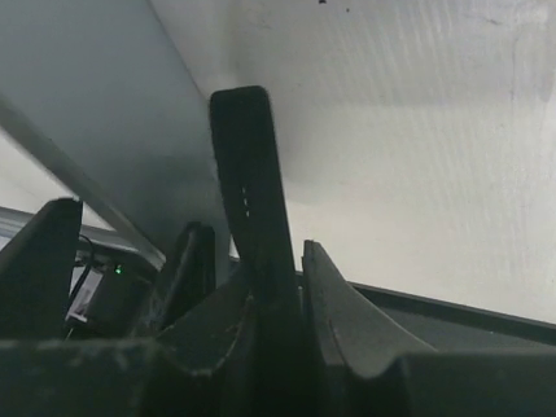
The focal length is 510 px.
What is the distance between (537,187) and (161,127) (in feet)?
0.43

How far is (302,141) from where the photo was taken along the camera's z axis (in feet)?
0.67

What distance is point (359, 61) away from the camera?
15.1 centimetres

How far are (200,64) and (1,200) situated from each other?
1.328 ft

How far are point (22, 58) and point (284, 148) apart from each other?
0.12 metres

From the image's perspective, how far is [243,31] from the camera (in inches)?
6.17

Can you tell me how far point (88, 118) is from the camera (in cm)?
12.7

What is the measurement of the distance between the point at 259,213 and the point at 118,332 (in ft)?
1.40

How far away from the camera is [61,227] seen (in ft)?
0.59

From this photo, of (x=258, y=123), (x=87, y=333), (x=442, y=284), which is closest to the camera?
(x=258, y=123)

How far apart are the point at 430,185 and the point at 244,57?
0.09m

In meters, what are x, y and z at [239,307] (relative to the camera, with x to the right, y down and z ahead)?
(-0.007, 0.018, 0.093)

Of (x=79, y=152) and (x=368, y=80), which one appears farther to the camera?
(x=368, y=80)

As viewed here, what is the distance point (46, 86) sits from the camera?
11.4 cm

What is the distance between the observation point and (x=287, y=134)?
20.3 cm

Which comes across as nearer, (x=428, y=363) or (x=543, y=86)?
(x=428, y=363)

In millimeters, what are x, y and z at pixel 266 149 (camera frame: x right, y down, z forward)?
(-2, -11, 97)

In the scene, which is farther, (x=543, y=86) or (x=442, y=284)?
(x=442, y=284)

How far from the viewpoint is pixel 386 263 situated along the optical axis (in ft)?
0.97

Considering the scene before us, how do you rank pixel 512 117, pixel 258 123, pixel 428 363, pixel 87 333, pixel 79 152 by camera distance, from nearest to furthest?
1. pixel 428 363
2. pixel 258 123
3. pixel 79 152
4. pixel 512 117
5. pixel 87 333

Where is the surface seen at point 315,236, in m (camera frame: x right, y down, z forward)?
(0.022, 0.016, 0.293)

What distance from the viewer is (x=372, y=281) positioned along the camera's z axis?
335mm
